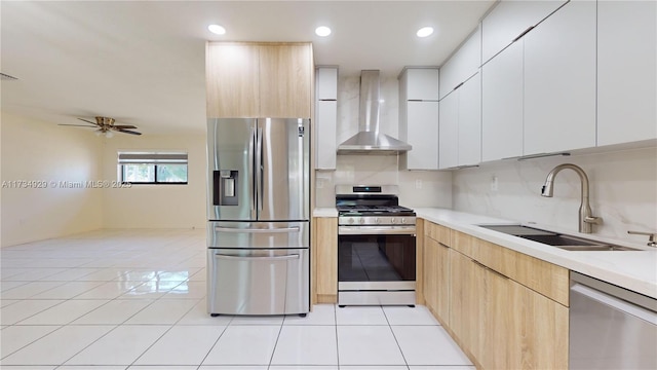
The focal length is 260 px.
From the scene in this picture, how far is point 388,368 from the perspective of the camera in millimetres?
1657

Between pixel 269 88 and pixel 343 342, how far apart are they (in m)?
2.19

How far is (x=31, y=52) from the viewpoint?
2.61 meters

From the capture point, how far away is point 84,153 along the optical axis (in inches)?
246

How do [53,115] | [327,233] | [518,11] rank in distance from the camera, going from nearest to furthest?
[518,11] < [327,233] < [53,115]

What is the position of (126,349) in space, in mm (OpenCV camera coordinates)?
(-1444, 1179, 1854)

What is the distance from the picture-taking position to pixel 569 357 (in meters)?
0.97

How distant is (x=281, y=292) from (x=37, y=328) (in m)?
1.99

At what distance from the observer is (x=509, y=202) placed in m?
2.15

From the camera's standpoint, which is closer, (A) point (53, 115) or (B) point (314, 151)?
(B) point (314, 151)

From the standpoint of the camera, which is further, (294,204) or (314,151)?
(314,151)

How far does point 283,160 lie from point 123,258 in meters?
3.76

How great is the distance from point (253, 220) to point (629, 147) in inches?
94.7

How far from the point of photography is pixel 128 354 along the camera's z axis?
1.81 metres

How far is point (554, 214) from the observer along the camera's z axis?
1756 millimetres

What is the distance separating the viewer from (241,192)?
2.25 meters

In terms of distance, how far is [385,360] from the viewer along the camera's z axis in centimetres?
174

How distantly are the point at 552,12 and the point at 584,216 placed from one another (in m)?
1.14

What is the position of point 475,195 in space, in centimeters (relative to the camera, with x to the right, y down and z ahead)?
(150, 11, 263)

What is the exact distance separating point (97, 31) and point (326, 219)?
2.60 m

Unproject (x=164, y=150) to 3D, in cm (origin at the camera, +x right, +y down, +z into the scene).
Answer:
(-426, -90, 674)

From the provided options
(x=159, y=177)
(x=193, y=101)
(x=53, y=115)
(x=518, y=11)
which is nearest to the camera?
(x=518, y=11)

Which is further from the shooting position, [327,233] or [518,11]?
[327,233]
